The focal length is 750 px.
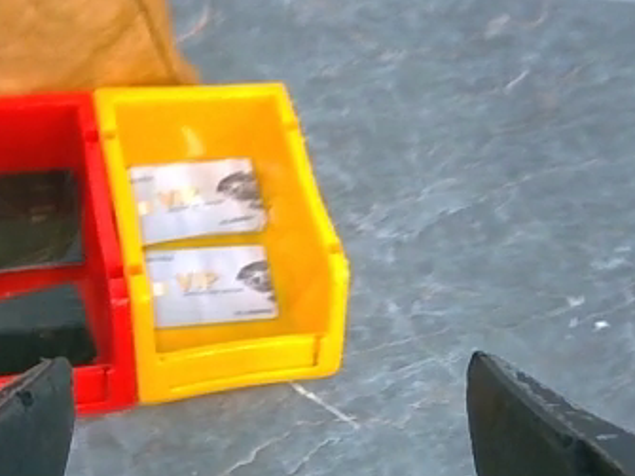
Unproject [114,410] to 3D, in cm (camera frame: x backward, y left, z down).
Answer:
(-39.4, 11.0, 9.4)

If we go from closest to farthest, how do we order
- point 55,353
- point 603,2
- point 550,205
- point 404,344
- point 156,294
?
point 55,353, point 156,294, point 404,344, point 550,205, point 603,2

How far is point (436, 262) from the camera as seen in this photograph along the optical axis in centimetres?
53.7

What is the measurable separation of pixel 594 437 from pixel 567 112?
59.9 centimetres

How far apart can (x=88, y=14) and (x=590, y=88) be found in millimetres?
454

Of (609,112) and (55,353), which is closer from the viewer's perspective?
(55,353)

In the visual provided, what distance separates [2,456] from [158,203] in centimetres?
38.7

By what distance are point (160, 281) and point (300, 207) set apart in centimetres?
10.1

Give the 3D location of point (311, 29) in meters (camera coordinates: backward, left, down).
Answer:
(-0.626, 0.006, -0.172)

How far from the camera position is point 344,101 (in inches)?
23.36

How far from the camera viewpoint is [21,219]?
44.8 centimetres

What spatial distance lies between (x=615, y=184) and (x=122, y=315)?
1.425ft

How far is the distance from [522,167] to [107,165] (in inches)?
13.52

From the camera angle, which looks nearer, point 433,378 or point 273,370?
point 273,370

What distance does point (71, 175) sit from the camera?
0.472 meters

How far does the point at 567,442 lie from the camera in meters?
0.099

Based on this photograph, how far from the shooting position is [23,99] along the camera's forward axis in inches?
16.56

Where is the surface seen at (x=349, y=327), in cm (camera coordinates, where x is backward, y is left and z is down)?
(-49.0, -2.1, 5.9)

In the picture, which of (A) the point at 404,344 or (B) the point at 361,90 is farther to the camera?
(B) the point at 361,90

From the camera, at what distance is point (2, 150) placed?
44.4cm

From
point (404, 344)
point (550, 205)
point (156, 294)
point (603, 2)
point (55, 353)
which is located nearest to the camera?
point (55, 353)

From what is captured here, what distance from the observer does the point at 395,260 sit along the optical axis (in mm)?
528

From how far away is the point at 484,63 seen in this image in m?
0.660
